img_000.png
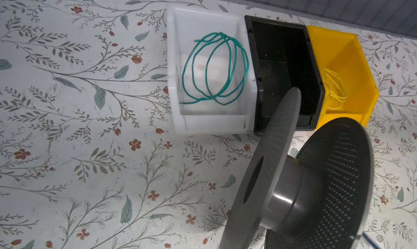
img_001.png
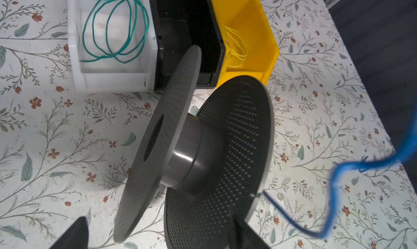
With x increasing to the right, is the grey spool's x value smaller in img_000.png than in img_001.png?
no
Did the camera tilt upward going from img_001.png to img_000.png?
yes
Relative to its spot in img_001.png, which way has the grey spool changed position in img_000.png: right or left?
right
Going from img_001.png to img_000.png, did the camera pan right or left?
left
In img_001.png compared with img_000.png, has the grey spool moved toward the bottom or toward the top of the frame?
toward the top
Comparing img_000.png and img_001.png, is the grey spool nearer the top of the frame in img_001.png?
yes
